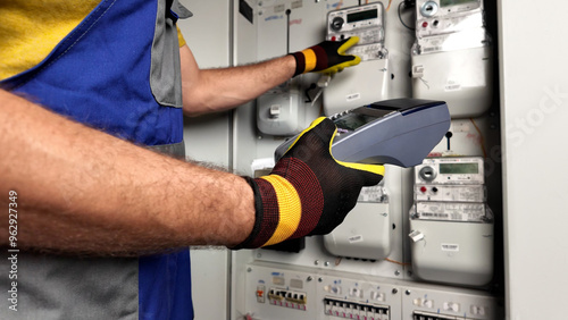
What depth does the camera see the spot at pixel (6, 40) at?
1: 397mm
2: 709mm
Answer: 1
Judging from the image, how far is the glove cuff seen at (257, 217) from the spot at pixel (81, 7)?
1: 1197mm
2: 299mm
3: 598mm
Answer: 2
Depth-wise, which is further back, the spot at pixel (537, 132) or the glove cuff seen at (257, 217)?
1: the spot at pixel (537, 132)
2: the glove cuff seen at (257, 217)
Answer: 1
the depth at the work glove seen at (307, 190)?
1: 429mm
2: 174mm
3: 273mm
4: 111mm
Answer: 1
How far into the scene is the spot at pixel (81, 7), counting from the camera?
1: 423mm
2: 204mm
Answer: 1
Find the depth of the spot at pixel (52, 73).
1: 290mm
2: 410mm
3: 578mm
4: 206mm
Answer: 2
